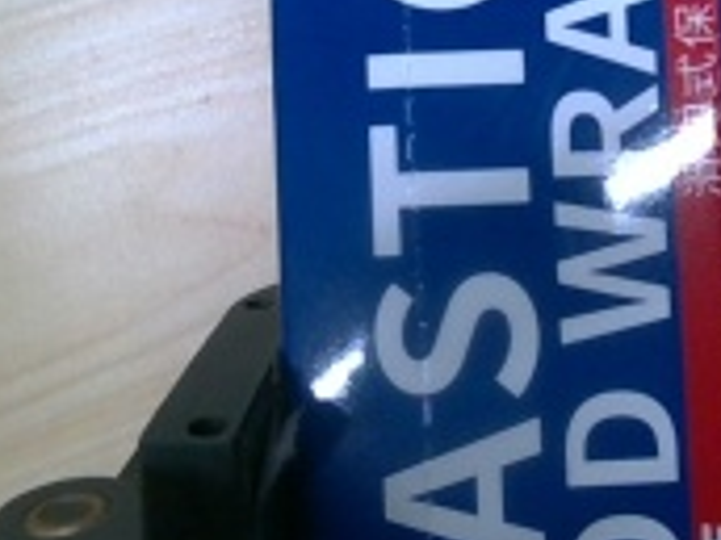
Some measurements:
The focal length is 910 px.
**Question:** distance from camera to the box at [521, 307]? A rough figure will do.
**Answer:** About 84 millimeters

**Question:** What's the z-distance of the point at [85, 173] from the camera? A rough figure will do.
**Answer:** About 192 millimeters

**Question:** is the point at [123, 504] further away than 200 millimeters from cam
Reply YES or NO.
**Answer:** NO

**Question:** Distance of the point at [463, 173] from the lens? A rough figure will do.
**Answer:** About 86 millimeters

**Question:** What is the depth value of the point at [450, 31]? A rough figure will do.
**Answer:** About 88 millimeters

